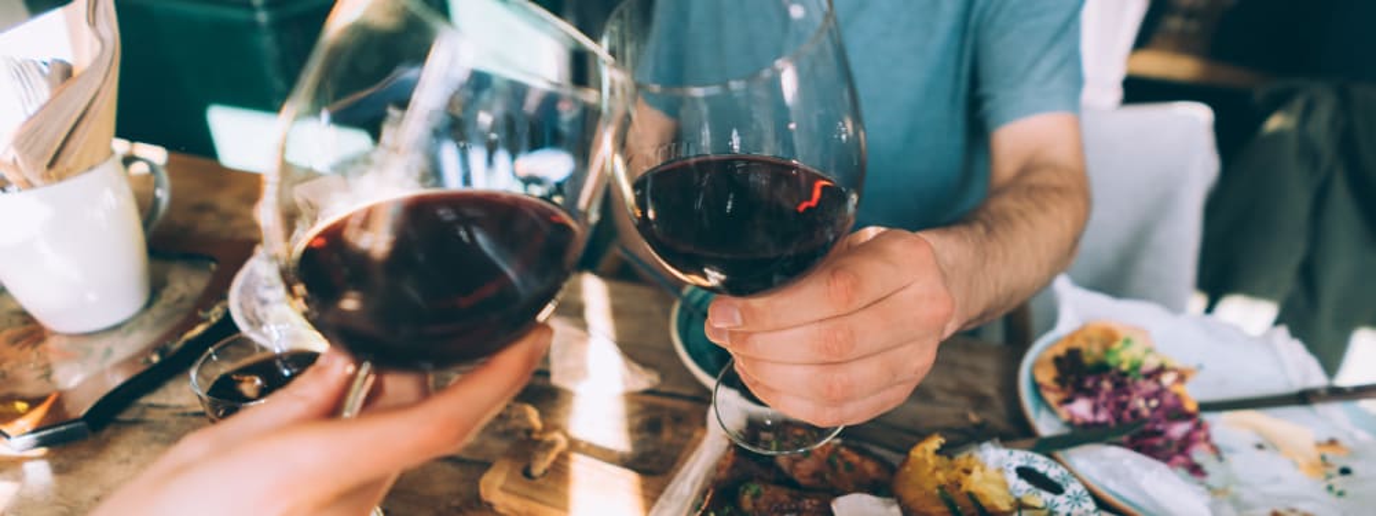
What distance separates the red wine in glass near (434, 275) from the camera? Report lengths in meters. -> 0.322 meters
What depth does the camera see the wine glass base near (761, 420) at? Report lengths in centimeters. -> 49.6 centimeters
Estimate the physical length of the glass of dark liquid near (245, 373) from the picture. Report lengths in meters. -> 0.072 meters
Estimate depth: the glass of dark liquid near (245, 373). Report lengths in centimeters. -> 47.0 centimeters
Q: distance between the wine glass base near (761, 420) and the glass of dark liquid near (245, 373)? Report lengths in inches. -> 11.0 inches
